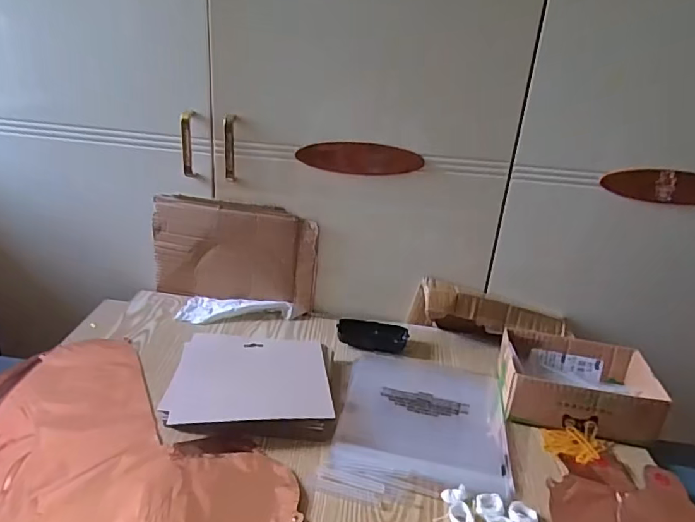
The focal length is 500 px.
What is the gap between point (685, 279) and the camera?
0.881 meters

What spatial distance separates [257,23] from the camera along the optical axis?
2.376ft

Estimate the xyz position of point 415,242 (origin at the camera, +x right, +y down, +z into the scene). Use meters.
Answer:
(0.112, -0.030, 0.840)

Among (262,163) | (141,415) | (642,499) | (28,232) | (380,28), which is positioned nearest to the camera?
(642,499)

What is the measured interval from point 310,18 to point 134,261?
77.6cm

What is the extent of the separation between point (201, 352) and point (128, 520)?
0.814 feet

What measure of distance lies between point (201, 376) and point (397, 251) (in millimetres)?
376

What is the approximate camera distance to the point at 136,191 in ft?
3.933

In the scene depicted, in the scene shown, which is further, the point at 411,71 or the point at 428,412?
the point at 411,71

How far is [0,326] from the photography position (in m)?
1.020

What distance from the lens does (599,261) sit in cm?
91.7

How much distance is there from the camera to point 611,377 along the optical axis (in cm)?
74.1

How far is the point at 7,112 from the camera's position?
97.1 centimetres

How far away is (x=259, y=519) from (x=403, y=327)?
1.343ft

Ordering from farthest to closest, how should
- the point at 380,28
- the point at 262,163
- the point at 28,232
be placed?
the point at 28,232, the point at 262,163, the point at 380,28

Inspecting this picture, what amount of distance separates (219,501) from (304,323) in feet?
1.241

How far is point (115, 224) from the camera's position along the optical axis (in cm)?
118.3

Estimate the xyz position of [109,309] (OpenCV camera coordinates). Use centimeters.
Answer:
(-40.4, 8.3, 83.6)

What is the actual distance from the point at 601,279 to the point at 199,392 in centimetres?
72.3

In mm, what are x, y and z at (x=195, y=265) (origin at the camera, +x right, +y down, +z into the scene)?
(-268, 8, 871)

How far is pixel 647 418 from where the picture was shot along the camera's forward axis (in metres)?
0.624

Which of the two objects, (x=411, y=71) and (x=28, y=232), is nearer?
(x=411, y=71)
